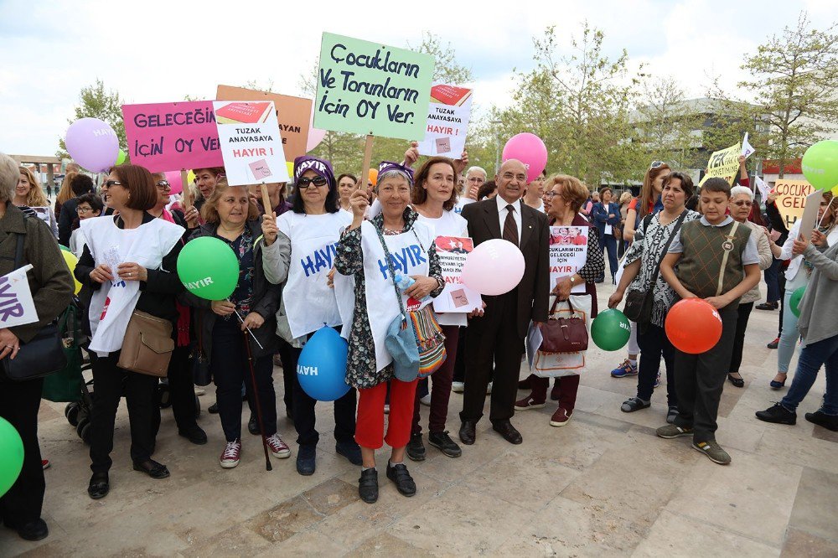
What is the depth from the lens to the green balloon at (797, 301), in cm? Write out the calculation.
Opposite edges: (803, 286), (796, 317)
True span parallel to the image plane ≈ 31.8 cm
Span in the image = sqrt((803 - 796)^2 + (317 - 286)^2) = 32 px
Focal length ≈ 550 px
Distance from the camera = focal length * true span / span in the image = 550 * 31.8 / 32 = 546.6 cm
